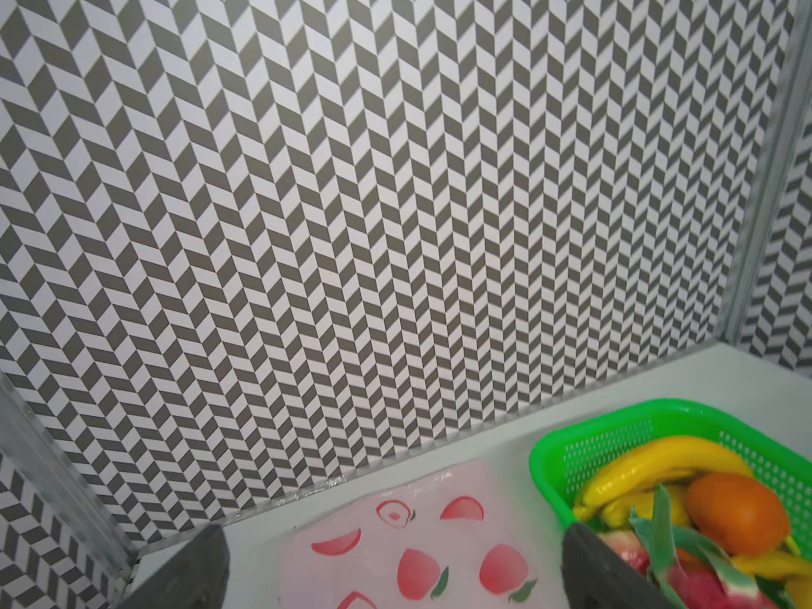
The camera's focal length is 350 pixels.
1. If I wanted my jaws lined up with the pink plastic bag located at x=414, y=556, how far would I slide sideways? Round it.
right by 4 cm
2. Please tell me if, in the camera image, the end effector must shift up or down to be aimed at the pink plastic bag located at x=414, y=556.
down
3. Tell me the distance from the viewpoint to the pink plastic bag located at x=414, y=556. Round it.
approximately 47 cm
